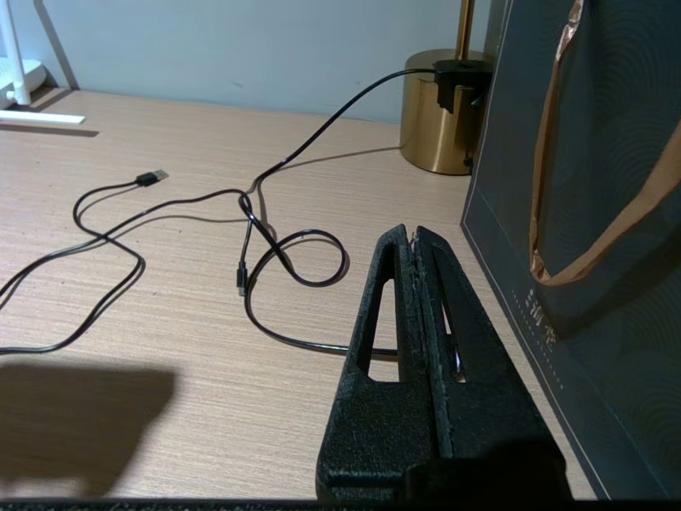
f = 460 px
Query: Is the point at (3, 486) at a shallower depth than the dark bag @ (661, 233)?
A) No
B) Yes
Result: A
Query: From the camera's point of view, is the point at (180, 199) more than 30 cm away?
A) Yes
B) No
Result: A
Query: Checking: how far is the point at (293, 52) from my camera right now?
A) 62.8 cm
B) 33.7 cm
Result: A
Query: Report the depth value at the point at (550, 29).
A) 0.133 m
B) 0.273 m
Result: B
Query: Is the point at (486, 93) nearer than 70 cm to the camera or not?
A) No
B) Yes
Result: B
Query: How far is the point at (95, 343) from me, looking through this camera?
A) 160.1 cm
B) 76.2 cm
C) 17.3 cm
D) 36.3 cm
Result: D
